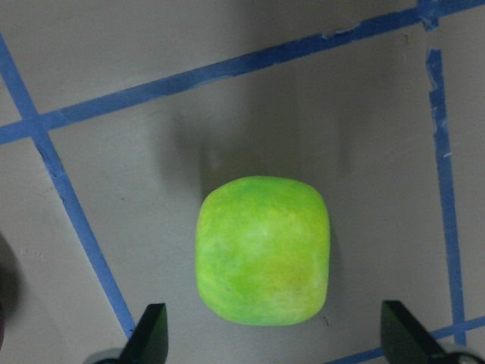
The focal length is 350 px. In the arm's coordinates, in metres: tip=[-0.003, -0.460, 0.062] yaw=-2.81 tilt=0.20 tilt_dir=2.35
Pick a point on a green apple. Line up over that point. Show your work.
Green apple: at (263, 243)
Spot straight below the gripper: (269, 298)
Offset right in the picture ≈ -0.001 m
Offset up in the picture ≈ 0.027 m
Picture right, in the arm's axes = (cos(yaw), sin(yaw)) = (cos(-2.81), sin(-2.81)) = (-0.946, -0.326)
Picture up, in the arm's axes = (-sin(yaw), cos(yaw)) = (0.326, -0.946)
Move = offset right × picture right + offset up × picture up = -0.001 × (-0.946, -0.326) + 0.027 × (0.326, -0.946) = (0.010, -0.025) m
New position = tip + move = (-0.003, -0.460) + (0.010, -0.025) = (0.007, -0.485) m
Distance to move = √(0.010² + (-0.025)²) = 0.027 m
Lined up before the move (within 0.02 m)? 0.027 ≥ 0.02, so no
